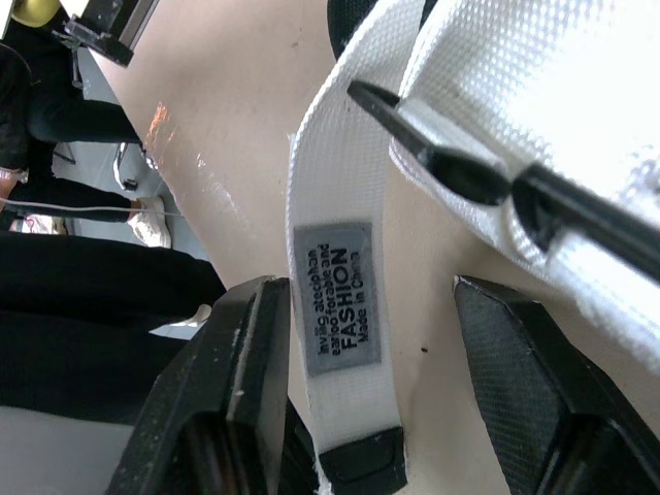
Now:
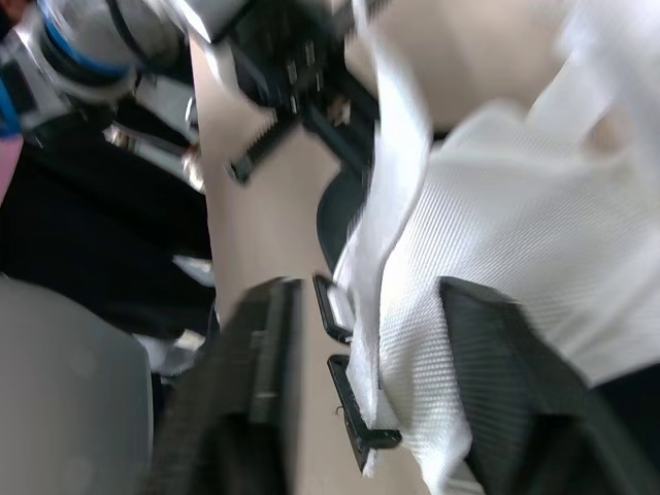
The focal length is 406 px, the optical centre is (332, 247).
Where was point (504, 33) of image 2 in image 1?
out of view
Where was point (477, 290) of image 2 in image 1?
on the gripper
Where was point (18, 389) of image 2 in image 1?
out of view
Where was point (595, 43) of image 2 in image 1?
out of view
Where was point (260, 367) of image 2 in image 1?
on the gripper
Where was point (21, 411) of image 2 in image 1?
out of view
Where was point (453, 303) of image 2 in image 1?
on the gripper
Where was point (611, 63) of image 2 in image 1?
out of view
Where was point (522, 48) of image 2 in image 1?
out of view
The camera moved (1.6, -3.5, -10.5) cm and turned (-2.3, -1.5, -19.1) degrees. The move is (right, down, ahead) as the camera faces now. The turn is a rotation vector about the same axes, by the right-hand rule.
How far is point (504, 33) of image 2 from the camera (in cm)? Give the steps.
In image 1: out of view, so can't triangulate
Depth ≈ 18.5 cm
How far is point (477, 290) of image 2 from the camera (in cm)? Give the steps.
In image 1: it moves with the camera, so can't triangulate
Depth ≈ 8.6 cm
